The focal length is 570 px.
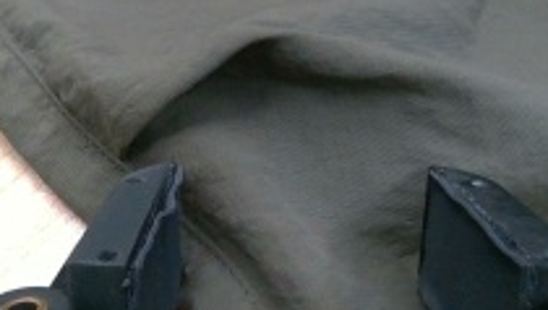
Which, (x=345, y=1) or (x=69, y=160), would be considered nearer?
(x=69, y=160)

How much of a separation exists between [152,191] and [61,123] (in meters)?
0.033

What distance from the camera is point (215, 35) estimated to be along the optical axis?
0.117 meters

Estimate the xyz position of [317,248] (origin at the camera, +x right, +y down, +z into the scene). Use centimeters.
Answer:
(0.7, 1.6, 9.8)

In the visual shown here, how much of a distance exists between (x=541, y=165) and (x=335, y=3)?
5.5 centimetres

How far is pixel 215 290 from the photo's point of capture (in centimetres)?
9.7

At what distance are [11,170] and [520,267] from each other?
0.092 metres

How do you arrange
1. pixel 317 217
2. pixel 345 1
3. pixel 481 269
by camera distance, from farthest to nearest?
pixel 345 1 → pixel 317 217 → pixel 481 269

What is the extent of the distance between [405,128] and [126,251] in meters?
0.063

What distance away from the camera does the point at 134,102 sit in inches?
4.09

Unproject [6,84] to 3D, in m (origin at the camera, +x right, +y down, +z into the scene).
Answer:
(-0.053, -0.014, 0.111)

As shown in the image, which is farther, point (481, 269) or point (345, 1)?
point (345, 1)

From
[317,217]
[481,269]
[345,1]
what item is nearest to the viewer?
[481,269]

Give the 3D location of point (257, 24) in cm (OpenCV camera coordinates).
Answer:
(-0.4, -2.6, 11.6)

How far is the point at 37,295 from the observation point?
0.066 meters

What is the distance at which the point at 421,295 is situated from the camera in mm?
99

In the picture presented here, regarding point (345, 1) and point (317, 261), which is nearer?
point (317, 261)

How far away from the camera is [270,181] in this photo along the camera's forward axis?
10.5cm

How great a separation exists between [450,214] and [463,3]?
6.6 centimetres

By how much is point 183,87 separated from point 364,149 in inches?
1.44

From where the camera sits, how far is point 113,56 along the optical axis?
0.375 ft

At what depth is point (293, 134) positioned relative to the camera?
0.373 feet

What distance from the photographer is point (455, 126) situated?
11.2cm
